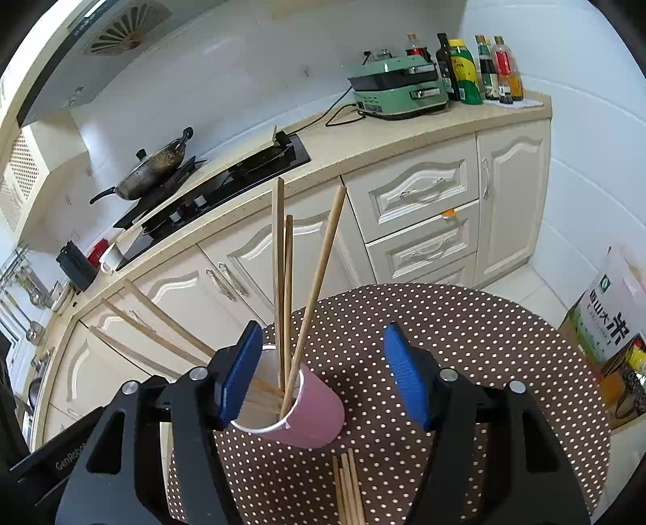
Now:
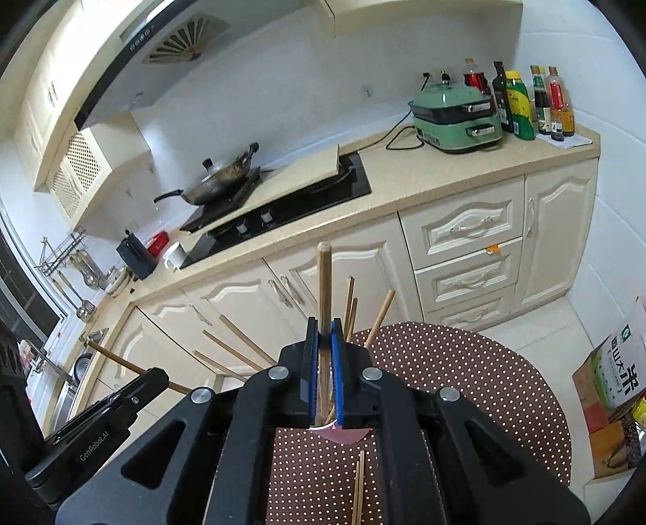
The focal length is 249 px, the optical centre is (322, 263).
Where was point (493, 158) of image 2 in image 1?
[440, 119]
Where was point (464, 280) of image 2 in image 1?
[421, 251]
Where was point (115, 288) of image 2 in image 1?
[60, 305]
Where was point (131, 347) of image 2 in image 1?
[78, 366]
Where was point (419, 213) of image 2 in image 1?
[365, 176]
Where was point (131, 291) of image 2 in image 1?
[74, 305]
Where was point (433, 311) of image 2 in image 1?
hidden
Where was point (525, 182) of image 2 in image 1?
[476, 140]
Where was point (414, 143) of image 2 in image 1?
[355, 117]
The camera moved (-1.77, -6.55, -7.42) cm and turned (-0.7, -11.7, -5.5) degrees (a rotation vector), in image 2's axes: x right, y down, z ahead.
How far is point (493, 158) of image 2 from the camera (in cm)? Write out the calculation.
Same point in image 1: (440, 119)
Lens distortion: too large to triangulate
Estimated depth ≈ 52.2 cm
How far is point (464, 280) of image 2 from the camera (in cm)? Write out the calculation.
Same point in image 1: (421, 251)
Lens distortion: too large to triangulate
Estimated depth ≈ 72.7 cm
